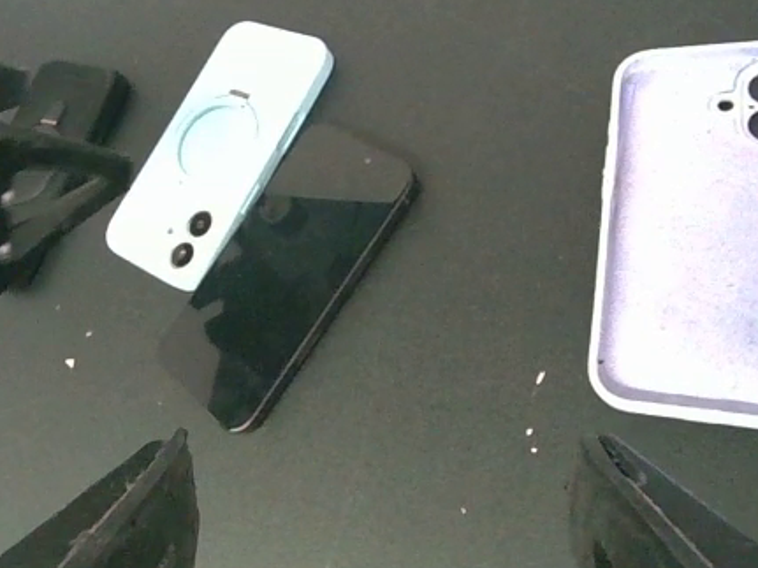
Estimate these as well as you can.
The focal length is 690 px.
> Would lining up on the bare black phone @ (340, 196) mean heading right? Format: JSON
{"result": false}
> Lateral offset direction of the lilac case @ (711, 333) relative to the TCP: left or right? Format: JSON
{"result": "right"}
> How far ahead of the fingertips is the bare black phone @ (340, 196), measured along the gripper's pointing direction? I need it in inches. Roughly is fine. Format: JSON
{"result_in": 9}
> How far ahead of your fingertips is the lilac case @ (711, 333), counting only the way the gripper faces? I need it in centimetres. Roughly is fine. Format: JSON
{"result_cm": 14}
